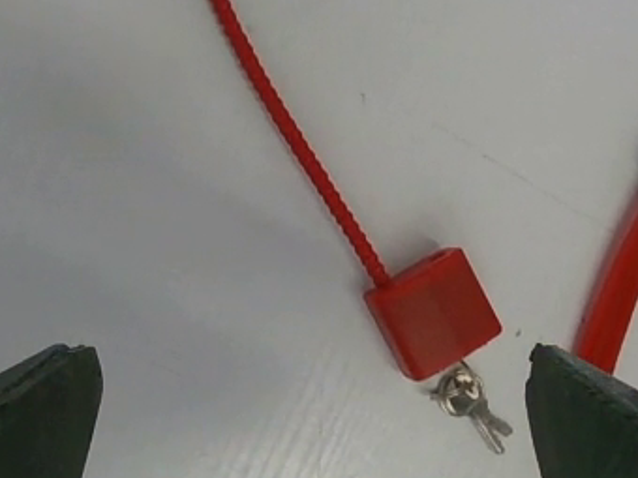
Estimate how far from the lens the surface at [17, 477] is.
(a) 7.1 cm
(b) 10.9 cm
b
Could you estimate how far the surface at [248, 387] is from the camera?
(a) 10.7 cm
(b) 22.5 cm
b
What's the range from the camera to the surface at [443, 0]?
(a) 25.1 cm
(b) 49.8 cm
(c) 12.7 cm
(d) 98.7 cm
a
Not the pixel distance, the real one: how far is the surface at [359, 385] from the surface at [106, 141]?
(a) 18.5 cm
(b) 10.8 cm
b
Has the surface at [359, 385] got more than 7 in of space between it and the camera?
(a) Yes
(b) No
a
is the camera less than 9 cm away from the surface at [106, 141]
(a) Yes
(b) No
b
